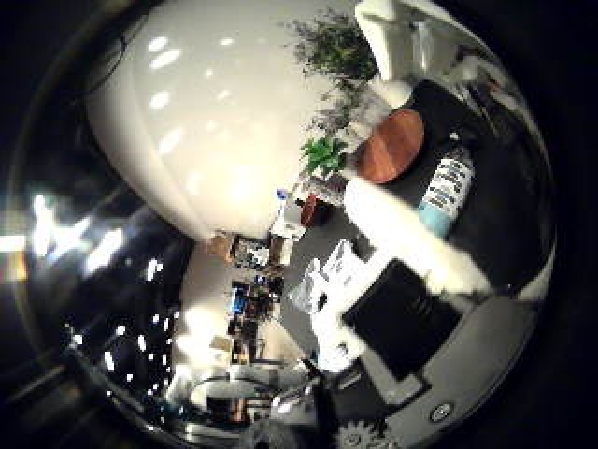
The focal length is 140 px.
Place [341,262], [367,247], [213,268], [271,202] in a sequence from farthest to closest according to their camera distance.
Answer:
[213,268]
[271,202]
[341,262]
[367,247]

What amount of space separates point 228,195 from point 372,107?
4.498ft

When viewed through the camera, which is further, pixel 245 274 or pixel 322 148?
pixel 245 274

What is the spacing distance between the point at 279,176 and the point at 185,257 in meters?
6.295

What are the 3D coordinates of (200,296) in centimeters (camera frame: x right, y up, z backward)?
(-385.8, -298.6, -450.9)

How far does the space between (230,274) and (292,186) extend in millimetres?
5556

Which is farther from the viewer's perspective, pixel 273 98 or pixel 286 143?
pixel 286 143

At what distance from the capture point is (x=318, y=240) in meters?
0.684

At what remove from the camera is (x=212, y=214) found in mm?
1855

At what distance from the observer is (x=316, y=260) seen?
60.7 cm

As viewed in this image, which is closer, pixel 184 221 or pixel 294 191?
pixel 294 191

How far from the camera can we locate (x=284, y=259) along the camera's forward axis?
153.9 centimetres

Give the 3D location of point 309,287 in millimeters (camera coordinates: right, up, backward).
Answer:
(46, -259, -527)

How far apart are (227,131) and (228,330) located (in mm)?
6503

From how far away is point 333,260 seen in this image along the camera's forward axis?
1.493ft

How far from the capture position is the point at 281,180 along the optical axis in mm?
1035

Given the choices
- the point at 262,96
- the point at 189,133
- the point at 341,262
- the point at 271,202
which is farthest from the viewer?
the point at 271,202

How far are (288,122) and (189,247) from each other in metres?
6.605

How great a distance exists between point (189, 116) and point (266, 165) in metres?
0.611

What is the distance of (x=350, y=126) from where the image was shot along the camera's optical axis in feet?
1.482

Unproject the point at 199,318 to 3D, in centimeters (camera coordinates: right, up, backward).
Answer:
(-389.9, -384.9, -411.2)

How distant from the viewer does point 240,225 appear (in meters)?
2.021

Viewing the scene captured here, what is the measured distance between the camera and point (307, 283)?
1.751 feet
